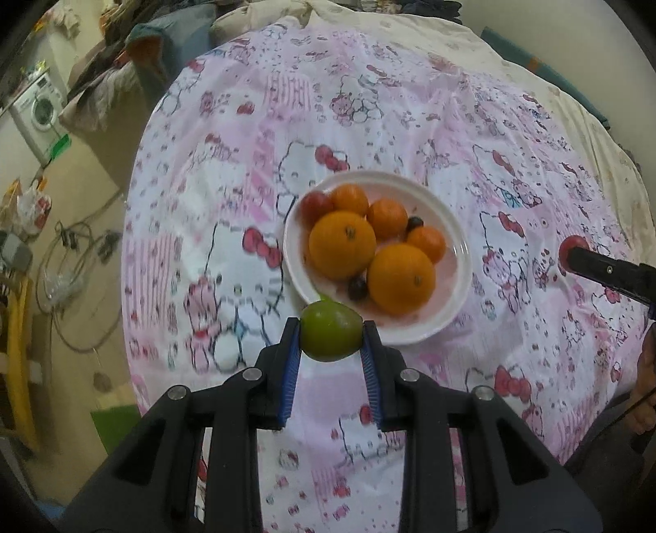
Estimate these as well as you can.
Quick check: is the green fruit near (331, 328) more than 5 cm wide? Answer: No.
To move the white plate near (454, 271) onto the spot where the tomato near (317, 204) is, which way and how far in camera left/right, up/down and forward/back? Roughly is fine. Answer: Left 15 cm, up 6 cm, back 1 cm.
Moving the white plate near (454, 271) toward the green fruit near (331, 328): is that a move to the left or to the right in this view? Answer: Left.
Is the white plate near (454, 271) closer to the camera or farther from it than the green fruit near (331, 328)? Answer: Farther.
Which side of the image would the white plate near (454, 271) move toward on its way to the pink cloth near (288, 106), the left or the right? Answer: Left.
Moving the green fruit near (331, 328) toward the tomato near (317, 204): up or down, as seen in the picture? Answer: Up.
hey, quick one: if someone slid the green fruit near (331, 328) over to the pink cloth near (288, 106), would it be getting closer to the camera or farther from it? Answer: Farther.
